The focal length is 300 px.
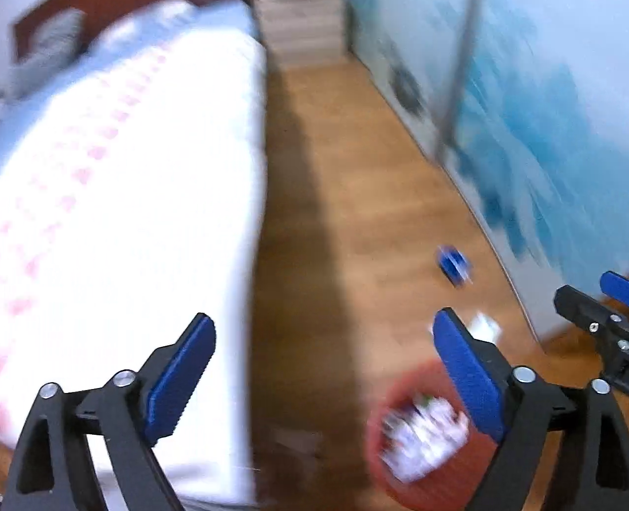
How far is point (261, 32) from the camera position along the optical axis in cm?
134.8

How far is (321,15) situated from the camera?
1328mm

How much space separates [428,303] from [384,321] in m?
0.13

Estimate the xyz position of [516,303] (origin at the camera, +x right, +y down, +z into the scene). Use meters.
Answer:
(0.587, 0.148, 0.737)

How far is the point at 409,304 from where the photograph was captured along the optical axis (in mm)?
768

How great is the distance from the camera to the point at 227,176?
0.35m

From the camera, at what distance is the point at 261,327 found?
0.76 m

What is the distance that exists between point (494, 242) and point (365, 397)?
601mm

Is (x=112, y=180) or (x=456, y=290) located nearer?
(x=112, y=180)

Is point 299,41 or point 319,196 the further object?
point 299,41

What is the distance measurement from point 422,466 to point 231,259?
1.777 feet

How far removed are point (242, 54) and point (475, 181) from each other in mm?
801

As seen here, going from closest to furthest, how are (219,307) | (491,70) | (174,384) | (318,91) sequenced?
(174,384), (219,307), (491,70), (318,91)

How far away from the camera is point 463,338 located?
9.2 cm

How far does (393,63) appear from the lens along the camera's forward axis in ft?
3.72

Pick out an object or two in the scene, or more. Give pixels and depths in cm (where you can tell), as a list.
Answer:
- blue wardrobe doors [569, 94]
- white bed [92, 197]: 33.7 cm

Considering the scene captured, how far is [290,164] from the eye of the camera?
3.571 ft

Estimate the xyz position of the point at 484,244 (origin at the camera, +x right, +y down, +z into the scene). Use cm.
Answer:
(53.6, -2.8, 85.2)
